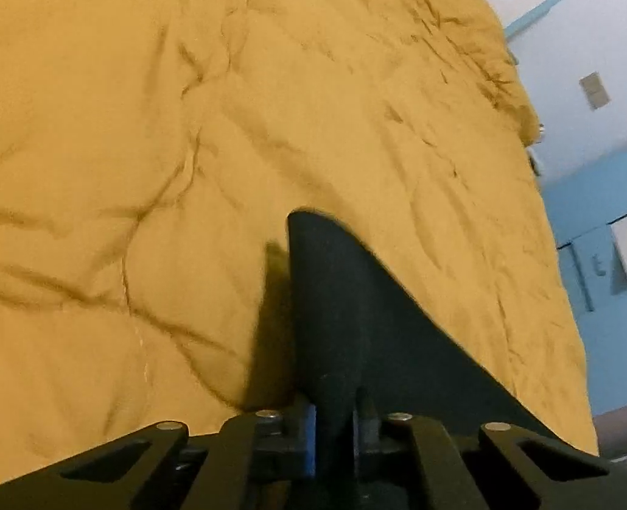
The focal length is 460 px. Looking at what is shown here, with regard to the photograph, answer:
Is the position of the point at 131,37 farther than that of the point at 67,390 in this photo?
Yes

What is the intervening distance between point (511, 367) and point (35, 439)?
396 mm

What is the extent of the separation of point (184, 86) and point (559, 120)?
2.04m

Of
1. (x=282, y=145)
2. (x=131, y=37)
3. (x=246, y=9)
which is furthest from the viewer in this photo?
(x=246, y=9)

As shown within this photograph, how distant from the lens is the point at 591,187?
6.036 feet

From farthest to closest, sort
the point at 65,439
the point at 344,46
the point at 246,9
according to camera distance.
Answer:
1. the point at 344,46
2. the point at 246,9
3. the point at 65,439

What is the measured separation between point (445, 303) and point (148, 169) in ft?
0.81

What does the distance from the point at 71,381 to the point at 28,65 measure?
0.15 metres

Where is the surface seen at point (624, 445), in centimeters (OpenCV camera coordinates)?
(121.4, 72.7, 135.1)

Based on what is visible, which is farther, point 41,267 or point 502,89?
point 502,89

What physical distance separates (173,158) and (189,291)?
0.238 feet

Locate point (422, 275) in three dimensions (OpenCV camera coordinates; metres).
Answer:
(0.083, 0.015, 0.340)

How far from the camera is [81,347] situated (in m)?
0.14

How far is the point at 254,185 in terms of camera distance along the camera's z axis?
251mm

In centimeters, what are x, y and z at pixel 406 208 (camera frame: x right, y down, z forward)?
(7.9, -4.0, 37.7)

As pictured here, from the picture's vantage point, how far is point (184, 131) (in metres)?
0.23

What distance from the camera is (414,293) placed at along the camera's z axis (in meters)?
0.32

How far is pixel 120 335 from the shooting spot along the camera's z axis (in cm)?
15.3

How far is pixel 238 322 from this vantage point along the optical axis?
197 millimetres

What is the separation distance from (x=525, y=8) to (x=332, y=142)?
1634 mm

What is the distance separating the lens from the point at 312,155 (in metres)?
0.31

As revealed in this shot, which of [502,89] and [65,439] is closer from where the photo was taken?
[65,439]

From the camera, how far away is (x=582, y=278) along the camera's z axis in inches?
63.52
